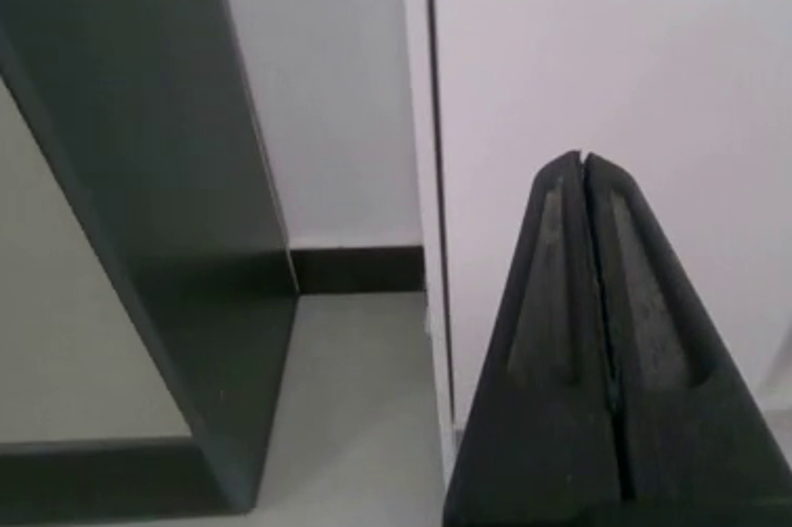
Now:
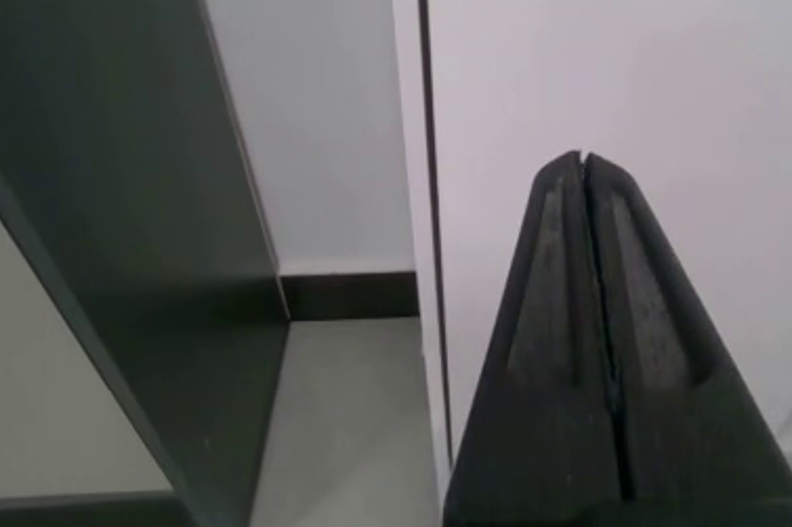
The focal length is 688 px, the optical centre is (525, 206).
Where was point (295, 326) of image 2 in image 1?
[303, 299]
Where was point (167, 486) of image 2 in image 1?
[187, 432]
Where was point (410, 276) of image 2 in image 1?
[417, 252]
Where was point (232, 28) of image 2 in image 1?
[247, 9]
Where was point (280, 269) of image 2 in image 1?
[290, 243]
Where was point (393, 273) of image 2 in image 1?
[400, 248]
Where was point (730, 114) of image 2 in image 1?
[704, 67]
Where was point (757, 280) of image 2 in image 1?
[735, 230]
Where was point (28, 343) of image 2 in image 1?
[65, 286]
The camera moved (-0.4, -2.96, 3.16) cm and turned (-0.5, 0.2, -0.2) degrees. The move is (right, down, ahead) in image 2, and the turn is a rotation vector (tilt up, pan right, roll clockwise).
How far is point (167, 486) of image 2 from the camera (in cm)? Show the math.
Same point in image 1: (187, 432)
Lens distortion: small
With the camera's turn undone = (187, 432) rotated by (0.5, -0.2, 0.2) degrees = (184, 425)
Shift in y = 425 - 486 = -61 px
Pixels from centre = 425 - 206 = 219 px
Depth = (focal length × move down - pixels from centre × move ahead) / shift = (688 × (-2.96) - 219 × 3.16) / (-61) = (-2036.48 - 692.04) / (-61) = -2728.52 / (-61) = 44.7 cm
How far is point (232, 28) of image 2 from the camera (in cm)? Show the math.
Same point in image 1: (247, 9)
Lens distortion: small
With the camera's turn undone = (247, 9) rotated by (0.5, -0.2, 0.2) degrees = (244, 1)
Shift in y = 1 - 28 = -27 px
Pixels from centre = 1 - 206 = -205 px
Depth = (focal length × move down - pixels from centre × move ahead) / shift = (688 × (-2.96) - (-205) × 3.16) / (-27) = (-2036.48 - (-647.8)) / (-27) = -1388.68 / (-27) = 51.4 cm
